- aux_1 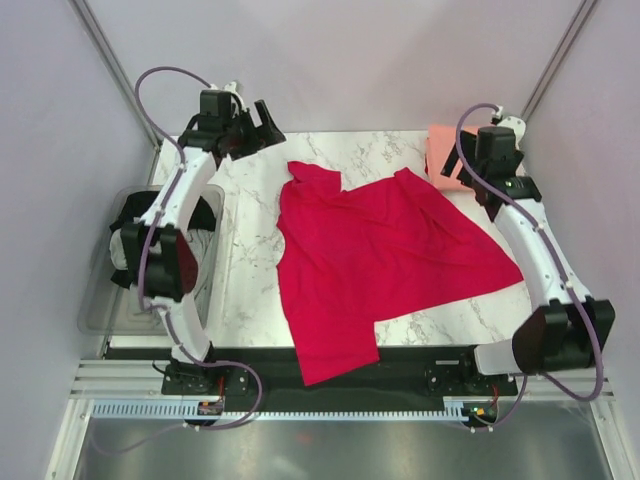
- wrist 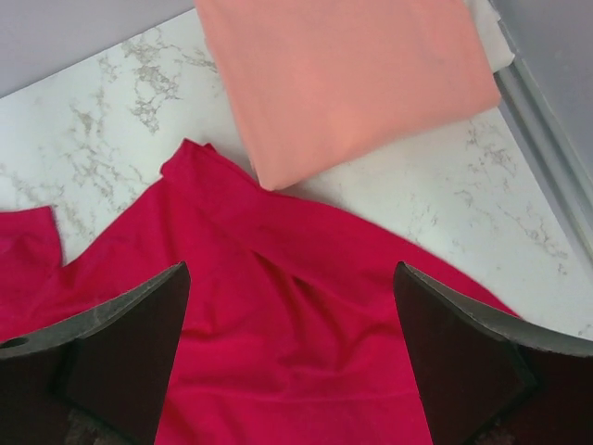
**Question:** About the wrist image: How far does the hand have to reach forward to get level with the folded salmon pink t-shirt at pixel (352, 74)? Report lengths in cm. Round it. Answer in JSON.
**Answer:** {"value_cm": 23}

